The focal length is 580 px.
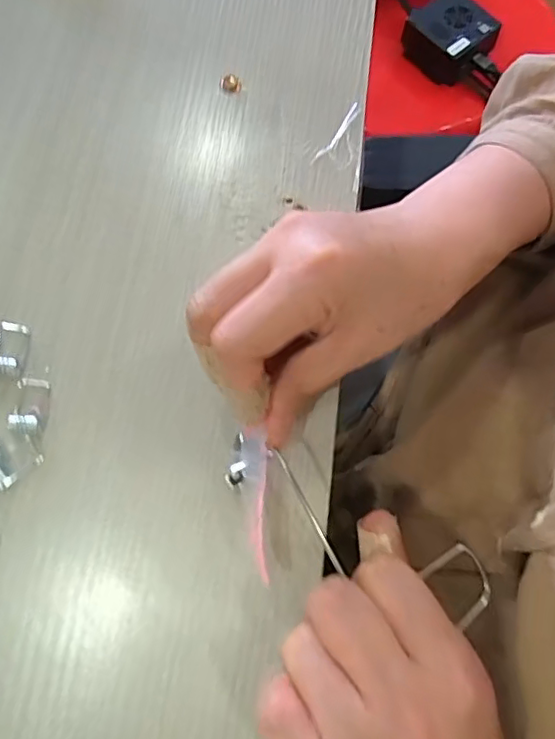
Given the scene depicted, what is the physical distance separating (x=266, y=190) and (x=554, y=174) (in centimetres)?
13.4

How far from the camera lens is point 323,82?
29.2 centimetres

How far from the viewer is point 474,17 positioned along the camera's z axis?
55.4 cm

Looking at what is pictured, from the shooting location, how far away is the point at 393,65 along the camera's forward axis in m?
0.608

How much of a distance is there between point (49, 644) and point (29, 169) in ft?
0.718

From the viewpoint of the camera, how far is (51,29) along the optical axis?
0.307 meters

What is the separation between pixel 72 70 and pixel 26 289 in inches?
5.15

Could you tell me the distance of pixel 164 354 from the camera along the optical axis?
0.879 feet

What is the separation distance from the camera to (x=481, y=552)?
29.9cm

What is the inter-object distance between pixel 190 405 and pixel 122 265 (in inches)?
2.99

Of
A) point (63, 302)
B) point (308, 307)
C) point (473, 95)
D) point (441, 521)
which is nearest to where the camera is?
point (308, 307)

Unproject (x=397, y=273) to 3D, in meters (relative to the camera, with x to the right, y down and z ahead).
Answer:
(0.045, -0.037, 0.214)

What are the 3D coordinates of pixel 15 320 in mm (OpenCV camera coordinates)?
(-127, -25, 277)

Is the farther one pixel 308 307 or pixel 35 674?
pixel 35 674

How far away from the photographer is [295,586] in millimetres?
248

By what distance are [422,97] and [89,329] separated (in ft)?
1.613

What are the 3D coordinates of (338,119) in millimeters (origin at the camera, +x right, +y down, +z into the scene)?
(32, -132, 286)

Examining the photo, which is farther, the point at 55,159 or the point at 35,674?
the point at 55,159

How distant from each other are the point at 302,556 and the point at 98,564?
86mm

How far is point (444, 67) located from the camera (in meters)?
0.568

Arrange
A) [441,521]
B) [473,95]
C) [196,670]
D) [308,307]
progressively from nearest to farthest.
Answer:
[308,307]
[196,670]
[441,521]
[473,95]

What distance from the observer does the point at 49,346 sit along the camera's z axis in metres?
0.272

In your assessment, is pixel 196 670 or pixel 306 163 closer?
pixel 196 670
